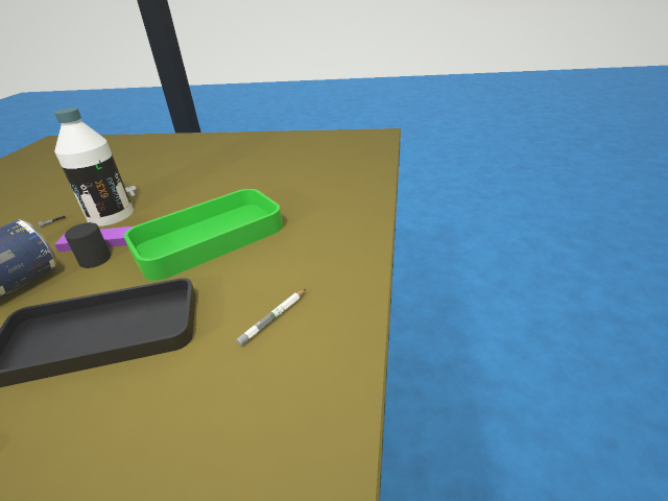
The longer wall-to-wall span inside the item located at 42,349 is 19 cm.
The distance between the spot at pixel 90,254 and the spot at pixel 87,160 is 15 cm.
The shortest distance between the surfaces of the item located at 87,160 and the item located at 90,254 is 8 cm.
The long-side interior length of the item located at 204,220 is 19 cm.
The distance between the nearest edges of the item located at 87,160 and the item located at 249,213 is 10 cm.
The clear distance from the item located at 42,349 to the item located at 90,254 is 9 cm.
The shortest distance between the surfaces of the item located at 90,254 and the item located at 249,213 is 3 cm.
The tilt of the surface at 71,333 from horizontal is 0°.
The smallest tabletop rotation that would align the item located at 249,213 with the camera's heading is 57°.
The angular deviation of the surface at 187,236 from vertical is 90°.
